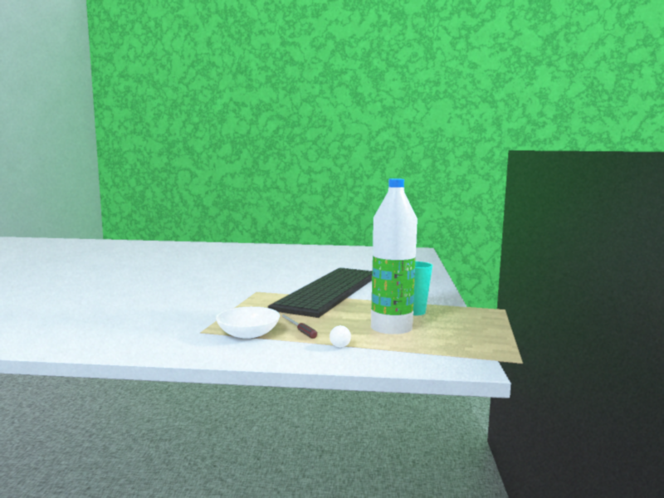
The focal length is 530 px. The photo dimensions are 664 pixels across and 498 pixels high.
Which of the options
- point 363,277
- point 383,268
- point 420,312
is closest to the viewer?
point 383,268

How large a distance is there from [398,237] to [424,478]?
1244 mm

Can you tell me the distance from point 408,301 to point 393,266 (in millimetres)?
83

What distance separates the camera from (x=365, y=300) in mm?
1313

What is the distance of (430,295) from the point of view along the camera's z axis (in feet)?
4.492

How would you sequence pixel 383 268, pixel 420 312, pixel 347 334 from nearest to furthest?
pixel 347 334 < pixel 383 268 < pixel 420 312

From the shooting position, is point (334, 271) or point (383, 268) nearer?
point (383, 268)

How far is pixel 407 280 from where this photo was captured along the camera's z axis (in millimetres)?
1060

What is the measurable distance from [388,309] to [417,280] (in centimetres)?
14.0

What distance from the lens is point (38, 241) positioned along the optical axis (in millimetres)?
2057

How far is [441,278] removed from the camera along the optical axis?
60.90 inches

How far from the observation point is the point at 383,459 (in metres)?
2.029

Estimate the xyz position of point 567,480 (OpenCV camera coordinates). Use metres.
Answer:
(0.573, 0.563, 1.283)

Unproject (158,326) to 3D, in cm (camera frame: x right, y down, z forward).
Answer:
(-36.5, 16.3, 110.6)

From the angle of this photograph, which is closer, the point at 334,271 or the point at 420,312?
the point at 420,312

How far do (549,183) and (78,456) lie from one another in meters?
1.942

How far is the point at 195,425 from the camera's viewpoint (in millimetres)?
2262

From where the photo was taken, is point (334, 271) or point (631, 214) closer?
point (631, 214)

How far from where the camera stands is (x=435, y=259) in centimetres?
181.5

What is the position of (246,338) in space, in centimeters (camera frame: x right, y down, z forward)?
(-17.0, 17.6, 104.0)

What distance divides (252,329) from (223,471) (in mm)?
1173

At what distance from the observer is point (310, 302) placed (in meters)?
1.230

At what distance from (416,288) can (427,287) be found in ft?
0.100
